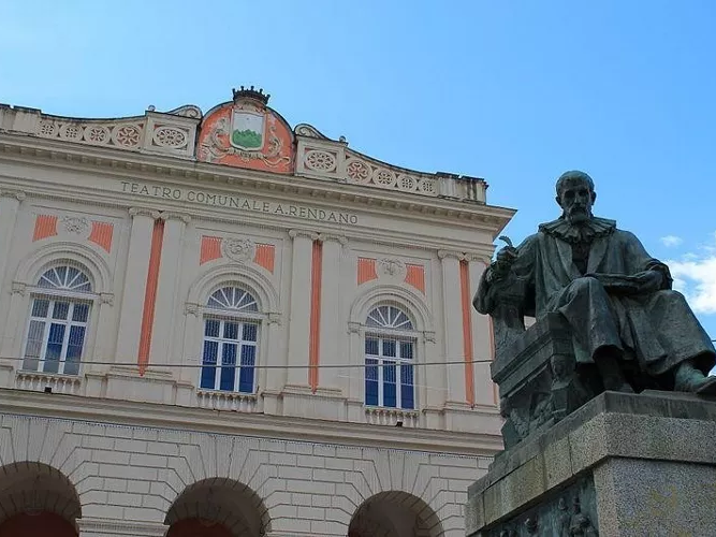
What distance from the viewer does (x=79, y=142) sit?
61.5 feet

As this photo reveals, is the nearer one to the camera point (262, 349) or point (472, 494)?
point (472, 494)

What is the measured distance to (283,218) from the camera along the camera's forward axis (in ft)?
62.8

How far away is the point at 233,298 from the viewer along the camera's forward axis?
1824cm

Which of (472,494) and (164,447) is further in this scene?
(164,447)

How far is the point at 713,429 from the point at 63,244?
53.5 feet

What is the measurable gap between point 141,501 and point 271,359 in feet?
12.5

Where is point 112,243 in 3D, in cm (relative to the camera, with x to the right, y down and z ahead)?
(-528, -54, 1813)

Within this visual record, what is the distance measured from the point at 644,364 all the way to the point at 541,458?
26.3 inches

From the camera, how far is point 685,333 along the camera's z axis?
158 inches

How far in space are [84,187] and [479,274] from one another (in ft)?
29.7

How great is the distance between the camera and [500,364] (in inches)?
187

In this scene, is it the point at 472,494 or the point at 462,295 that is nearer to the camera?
the point at 472,494

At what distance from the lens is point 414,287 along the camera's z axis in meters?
19.2

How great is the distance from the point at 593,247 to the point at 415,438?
12.6 m

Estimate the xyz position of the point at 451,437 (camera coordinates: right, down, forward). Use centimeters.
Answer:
(190, 344, 1702)

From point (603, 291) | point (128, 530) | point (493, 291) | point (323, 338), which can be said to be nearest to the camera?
point (603, 291)

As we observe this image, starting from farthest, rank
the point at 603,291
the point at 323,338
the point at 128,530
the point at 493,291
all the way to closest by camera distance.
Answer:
the point at 323,338
the point at 128,530
the point at 493,291
the point at 603,291

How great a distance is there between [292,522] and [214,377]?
3353 mm

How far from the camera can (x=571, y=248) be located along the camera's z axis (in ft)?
15.6

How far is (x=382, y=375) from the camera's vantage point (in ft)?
58.8

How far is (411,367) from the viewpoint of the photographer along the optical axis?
1817 cm

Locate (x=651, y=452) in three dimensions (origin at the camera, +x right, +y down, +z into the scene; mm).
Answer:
(1204, 756, 3423)
